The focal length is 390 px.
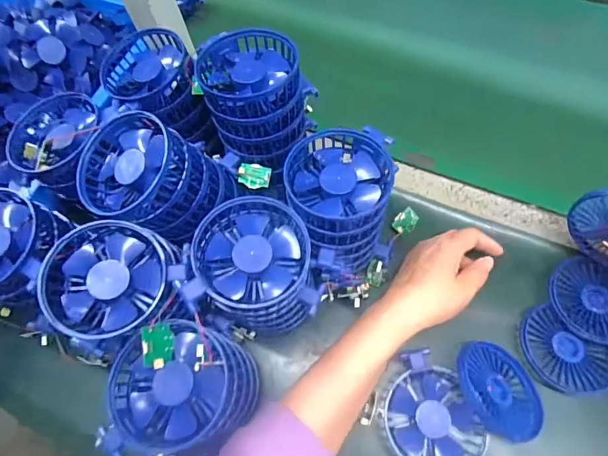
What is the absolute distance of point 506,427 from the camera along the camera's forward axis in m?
0.34

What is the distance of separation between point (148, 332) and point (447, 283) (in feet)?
0.83

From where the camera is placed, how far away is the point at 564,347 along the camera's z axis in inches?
15.09

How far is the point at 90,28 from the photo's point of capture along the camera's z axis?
49.7 centimetres

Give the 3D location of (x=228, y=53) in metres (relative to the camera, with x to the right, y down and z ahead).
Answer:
(-0.069, -0.161, 0.362)

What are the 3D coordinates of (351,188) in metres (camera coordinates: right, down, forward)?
(0.040, -0.033, 0.329)

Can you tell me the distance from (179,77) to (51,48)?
0.20 meters

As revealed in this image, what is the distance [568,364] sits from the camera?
14.86 inches

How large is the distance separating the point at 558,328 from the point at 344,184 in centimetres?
26.4

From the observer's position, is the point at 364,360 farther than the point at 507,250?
No

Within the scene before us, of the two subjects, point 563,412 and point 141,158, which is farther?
point 563,412

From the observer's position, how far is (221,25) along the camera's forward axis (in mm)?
654

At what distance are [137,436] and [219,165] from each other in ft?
0.78

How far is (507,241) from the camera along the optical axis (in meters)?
0.42

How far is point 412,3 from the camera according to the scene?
682mm

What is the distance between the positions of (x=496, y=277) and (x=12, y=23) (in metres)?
0.68

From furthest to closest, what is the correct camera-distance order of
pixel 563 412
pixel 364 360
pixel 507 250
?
pixel 507 250 > pixel 563 412 > pixel 364 360

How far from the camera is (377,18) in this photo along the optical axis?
0.70m

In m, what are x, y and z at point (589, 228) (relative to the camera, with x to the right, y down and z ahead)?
(0.275, 0.000, 0.378)

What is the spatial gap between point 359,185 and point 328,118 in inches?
18.91

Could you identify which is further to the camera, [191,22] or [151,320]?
[191,22]

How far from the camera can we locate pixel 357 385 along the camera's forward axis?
12.99 inches

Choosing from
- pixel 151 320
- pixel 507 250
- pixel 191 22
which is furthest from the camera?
pixel 191 22
